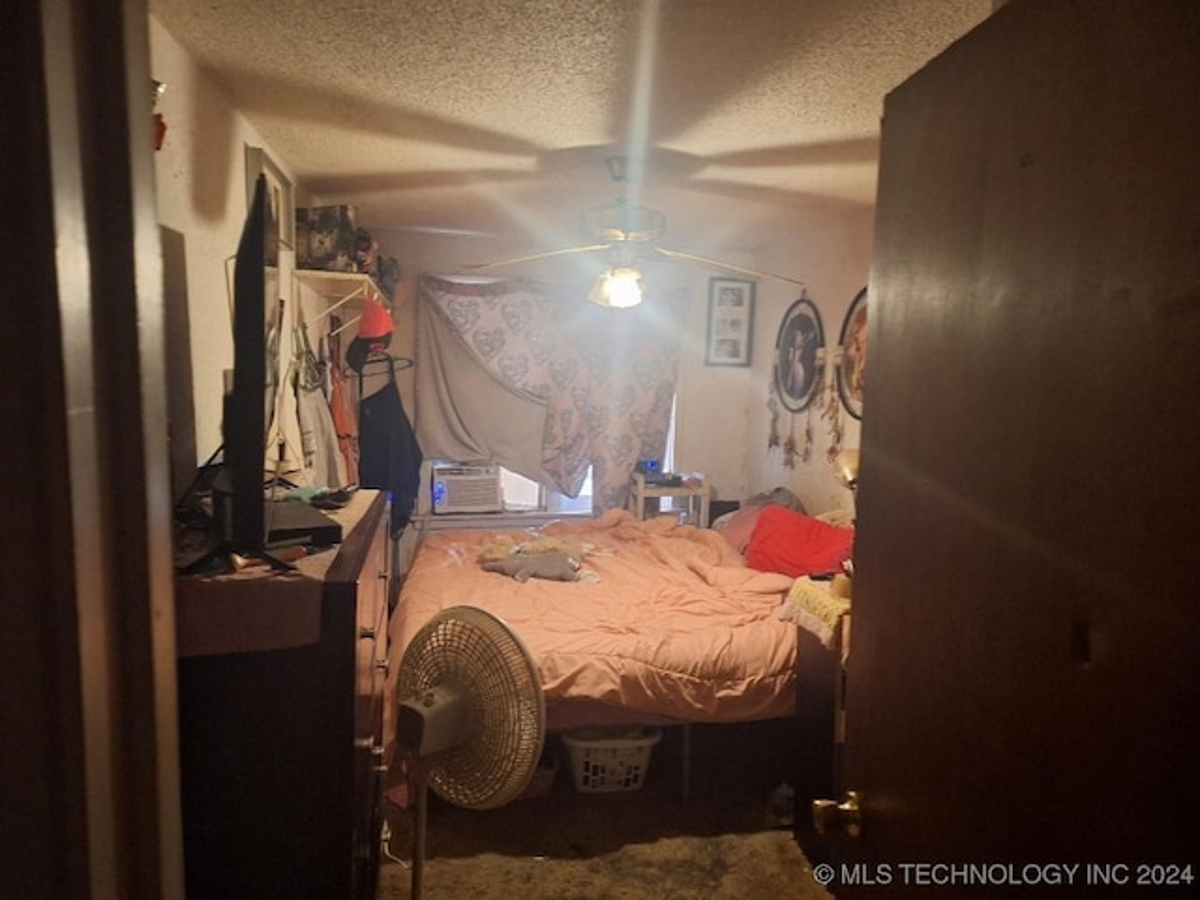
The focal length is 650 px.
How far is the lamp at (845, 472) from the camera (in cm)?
202.3
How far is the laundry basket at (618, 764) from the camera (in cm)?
234.6
